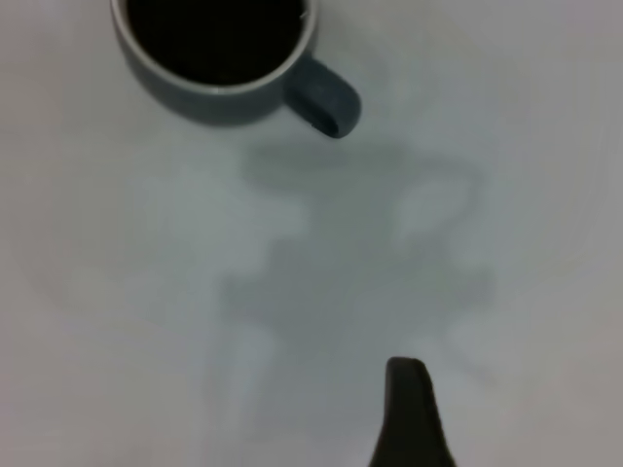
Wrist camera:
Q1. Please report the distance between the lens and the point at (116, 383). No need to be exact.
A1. 335mm

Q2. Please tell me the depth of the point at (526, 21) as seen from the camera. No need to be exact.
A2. 358mm

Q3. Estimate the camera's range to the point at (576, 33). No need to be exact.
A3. 364mm

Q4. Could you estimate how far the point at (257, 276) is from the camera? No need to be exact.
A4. 343mm

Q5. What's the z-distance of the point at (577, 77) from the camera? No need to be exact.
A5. 366mm

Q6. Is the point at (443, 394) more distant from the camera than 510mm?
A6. No

